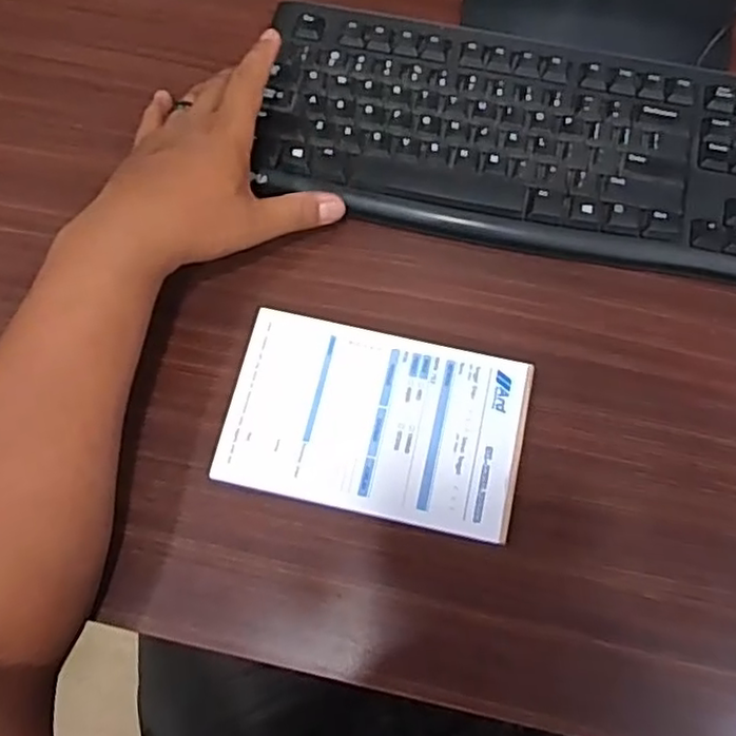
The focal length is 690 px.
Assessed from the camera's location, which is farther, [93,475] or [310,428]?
[310,428]

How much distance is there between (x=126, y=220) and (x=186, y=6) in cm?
24.2

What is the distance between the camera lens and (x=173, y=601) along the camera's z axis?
37.0 centimetres

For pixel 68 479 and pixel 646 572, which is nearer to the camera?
pixel 68 479

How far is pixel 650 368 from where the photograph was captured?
1.370 feet

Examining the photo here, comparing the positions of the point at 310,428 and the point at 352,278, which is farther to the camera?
the point at 352,278

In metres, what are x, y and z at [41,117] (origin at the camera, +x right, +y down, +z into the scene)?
(-0.225, -0.173, 0.476)

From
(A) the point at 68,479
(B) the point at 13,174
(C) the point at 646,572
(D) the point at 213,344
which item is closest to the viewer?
(A) the point at 68,479

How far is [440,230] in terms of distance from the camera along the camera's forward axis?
17.39 inches

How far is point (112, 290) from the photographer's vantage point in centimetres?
35.4

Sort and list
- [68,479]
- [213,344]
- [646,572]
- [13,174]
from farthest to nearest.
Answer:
[13,174], [213,344], [646,572], [68,479]

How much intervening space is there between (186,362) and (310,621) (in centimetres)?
16.7

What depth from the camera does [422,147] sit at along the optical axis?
1.460 feet

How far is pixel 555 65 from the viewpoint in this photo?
0.462 m

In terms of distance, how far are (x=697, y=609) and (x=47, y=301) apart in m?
0.376

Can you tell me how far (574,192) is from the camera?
432 mm

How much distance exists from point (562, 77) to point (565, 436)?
241mm

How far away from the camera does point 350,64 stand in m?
0.465

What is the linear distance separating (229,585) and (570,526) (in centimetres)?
19.0

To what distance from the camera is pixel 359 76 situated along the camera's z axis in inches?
18.17

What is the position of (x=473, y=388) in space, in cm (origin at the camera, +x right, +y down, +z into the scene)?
(6.2, 1.2, 40.3)

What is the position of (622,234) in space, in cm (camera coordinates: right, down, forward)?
(15.7, -8.2, 42.6)

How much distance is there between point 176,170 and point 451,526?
24.7 centimetres
